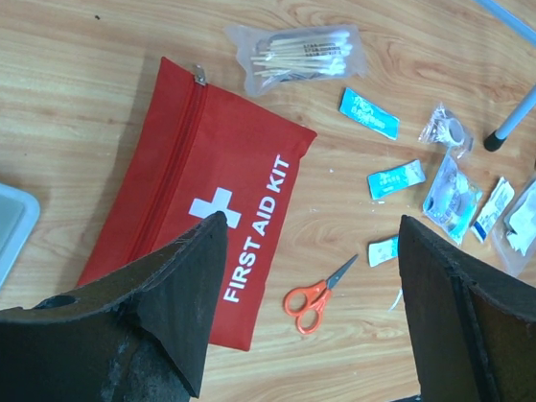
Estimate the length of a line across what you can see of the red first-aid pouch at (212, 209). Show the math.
Actual span ≈ 11.8 cm
Edges: (125, 177), (279, 235)
Apparent span = √((279 − 125)² + (235 − 177)²) = 165 px
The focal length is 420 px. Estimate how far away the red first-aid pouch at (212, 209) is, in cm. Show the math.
Depth = focal length × actual span / apparent span = 420 × 11.8 / 165 = 30.0 cm
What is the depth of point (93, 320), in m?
0.060
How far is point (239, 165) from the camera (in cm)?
29.7
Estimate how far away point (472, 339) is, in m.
0.081
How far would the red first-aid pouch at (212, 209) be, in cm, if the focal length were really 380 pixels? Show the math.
Depth = focal length × actual span / apparent span = 380 × 11.8 / 165 = 27.2 cm
